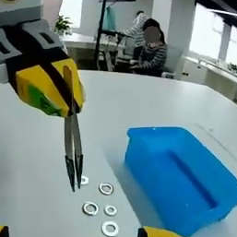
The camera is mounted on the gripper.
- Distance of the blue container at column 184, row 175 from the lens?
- approximately 29.5 centimeters
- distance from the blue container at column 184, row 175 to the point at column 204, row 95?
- approximately 68.0 centimeters
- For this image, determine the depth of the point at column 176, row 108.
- approximately 58.4 centimeters
